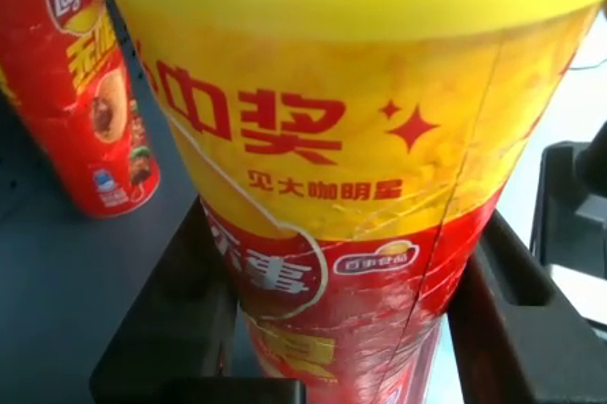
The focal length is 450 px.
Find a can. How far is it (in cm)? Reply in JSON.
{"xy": [89, 78], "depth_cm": 24.5}
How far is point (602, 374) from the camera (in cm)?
6.8
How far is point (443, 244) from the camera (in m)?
0.070
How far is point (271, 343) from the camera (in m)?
0.099
